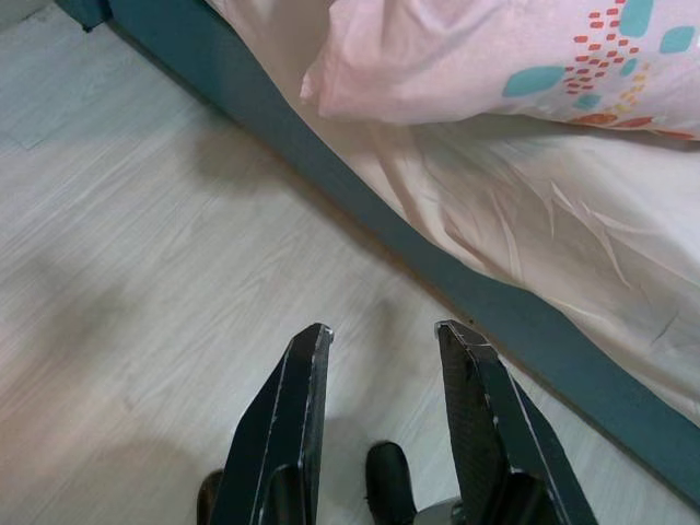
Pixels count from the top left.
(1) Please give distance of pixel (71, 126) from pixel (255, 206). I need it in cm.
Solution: Estimated: 31.9cm.
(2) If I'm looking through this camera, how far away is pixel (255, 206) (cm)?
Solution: Close to 75.9cm.
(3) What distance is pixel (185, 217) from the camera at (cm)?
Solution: It's 72.1cm away.
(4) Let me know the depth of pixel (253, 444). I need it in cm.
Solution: It's about 7.1cm away.
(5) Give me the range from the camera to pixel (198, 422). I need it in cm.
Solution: Around 63.8cm.
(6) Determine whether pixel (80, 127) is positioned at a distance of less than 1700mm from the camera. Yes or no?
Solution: Yes
